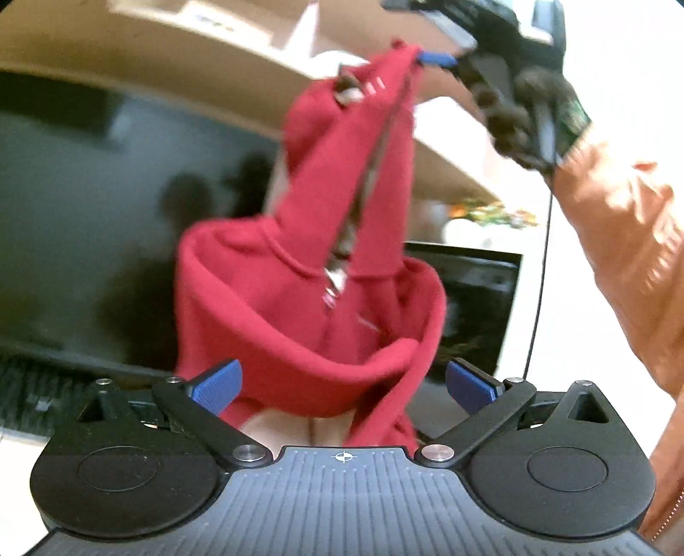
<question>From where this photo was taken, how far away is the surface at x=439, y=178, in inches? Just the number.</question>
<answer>28.4</answer>
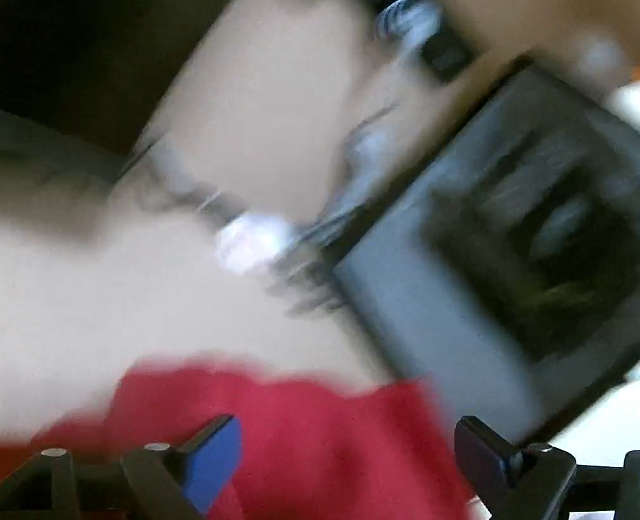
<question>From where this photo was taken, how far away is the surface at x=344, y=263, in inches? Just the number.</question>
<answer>26.8</answer>
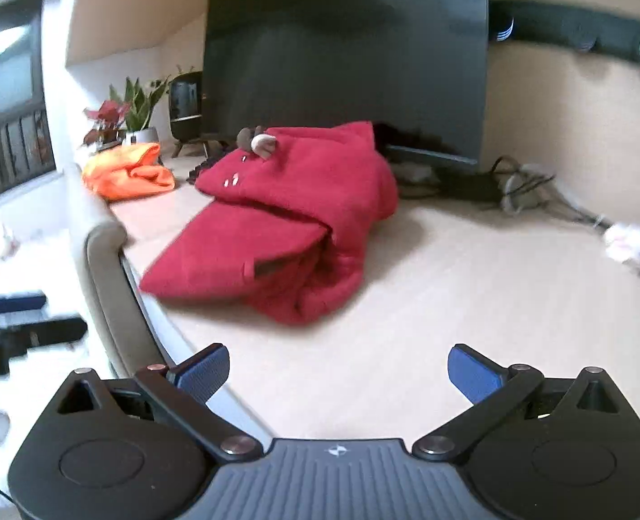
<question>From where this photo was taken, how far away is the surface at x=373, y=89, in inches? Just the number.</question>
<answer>19.2</answer>
